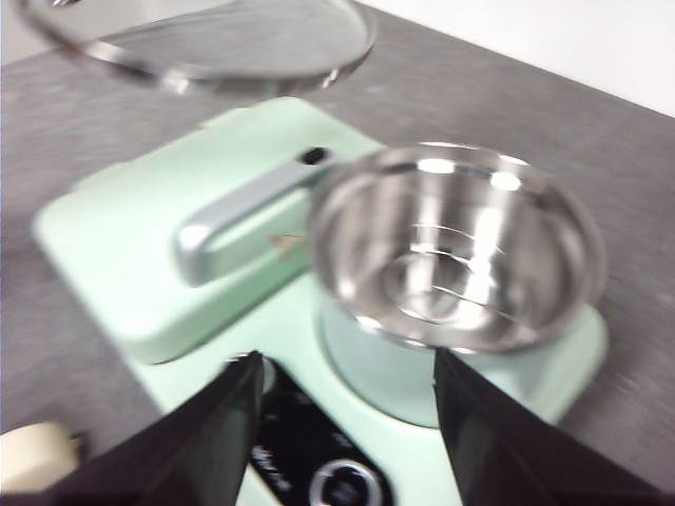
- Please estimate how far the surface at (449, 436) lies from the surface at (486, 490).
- 1.9 cm
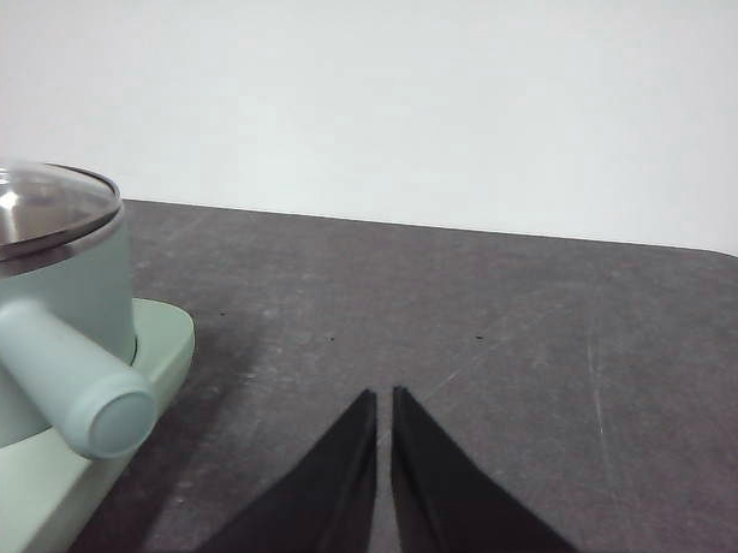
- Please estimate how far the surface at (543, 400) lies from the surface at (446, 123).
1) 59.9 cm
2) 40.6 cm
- 2) 40.6 cm
